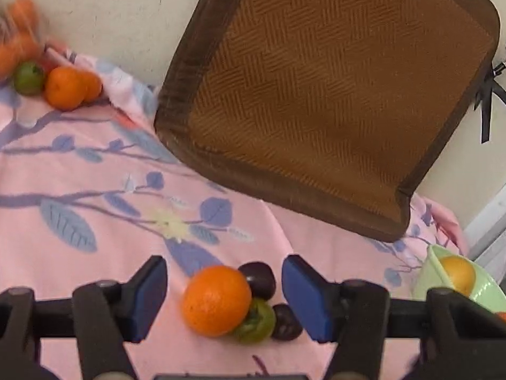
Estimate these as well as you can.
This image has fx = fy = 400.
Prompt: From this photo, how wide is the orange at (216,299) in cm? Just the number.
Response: 3.6

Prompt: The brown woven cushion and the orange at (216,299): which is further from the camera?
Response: brown woven cushion

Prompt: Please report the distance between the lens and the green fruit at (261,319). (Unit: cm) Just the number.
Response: 21.9

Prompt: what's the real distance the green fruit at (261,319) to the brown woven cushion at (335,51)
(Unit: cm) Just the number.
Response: 30.9

